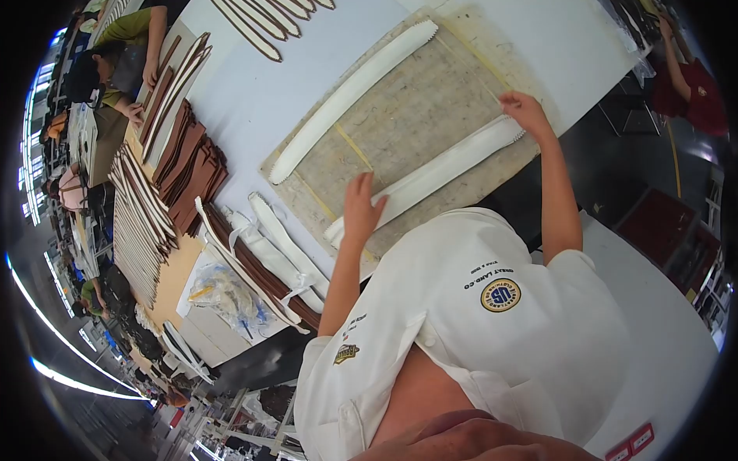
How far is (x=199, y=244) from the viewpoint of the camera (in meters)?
0.741

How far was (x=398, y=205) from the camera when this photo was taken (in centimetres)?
57.8

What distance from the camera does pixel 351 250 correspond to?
489mm

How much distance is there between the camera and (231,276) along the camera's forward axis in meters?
0.729

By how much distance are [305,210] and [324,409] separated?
503 mm

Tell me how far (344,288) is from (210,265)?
1.894 ft

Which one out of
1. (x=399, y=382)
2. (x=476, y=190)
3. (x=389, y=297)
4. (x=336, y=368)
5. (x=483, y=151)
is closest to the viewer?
(x=399, y=382)

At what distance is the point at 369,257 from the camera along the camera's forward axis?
657 mm

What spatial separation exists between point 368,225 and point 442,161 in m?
0.222

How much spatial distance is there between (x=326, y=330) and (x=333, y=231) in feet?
0.864

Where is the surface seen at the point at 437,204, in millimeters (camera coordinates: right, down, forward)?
(168, -63, 572)

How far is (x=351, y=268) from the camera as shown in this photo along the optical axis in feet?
1.602

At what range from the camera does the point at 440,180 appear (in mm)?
534

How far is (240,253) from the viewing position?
668 mm

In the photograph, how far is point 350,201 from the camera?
20.07 inches

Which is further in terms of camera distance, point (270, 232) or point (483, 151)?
point (270, 232)

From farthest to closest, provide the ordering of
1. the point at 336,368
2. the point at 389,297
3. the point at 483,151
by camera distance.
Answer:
the point at 483,151 → the point at 389,297 → the point at 336,368

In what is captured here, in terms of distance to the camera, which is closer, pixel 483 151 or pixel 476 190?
pixel 483 151

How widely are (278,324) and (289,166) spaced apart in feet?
2.050

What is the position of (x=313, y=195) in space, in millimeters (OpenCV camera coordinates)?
(-145, -91, 610)

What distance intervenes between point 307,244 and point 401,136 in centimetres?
38.8

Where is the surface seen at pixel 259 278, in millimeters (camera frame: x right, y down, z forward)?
(-354, 156, 710)

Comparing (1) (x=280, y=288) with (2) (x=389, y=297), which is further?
(1) (x=280, y=288)
